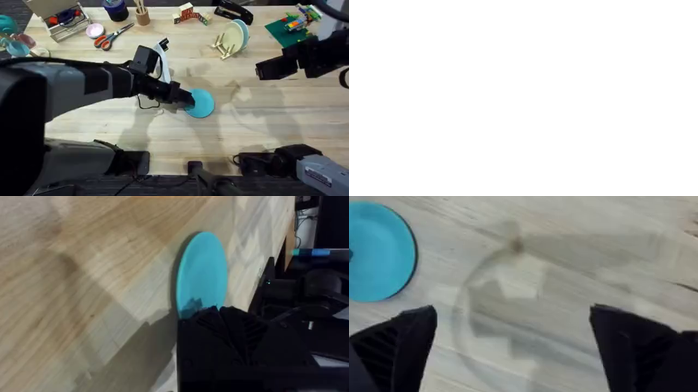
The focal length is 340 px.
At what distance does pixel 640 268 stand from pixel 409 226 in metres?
0.278

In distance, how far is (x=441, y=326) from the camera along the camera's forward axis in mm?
407

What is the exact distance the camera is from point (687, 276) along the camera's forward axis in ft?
1.352

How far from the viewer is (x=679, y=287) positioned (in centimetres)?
41.4

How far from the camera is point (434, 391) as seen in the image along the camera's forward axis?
418 mm

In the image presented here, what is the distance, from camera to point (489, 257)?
397mm

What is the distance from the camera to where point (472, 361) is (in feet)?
1.362

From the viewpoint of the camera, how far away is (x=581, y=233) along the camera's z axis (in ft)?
1.308

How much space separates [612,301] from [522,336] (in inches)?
4.62

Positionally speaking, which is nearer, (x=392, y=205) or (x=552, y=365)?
(x=392, y=205)

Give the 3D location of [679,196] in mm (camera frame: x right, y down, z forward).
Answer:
(182, -114, 398)

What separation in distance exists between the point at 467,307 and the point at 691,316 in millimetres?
273

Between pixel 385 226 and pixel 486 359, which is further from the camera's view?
pixel 486 359

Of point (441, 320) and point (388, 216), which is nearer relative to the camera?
point (388, 216)

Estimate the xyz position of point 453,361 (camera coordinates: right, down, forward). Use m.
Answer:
(-0.087, 0.083, 0.414)

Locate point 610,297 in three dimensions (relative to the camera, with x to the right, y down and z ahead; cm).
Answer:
(10.4, 0.4, 41.1)

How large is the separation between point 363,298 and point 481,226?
16.1cm

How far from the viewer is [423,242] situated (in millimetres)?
391

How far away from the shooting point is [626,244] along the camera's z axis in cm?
40.3

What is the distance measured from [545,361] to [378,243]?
9.63 inches

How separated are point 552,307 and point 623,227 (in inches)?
4.96
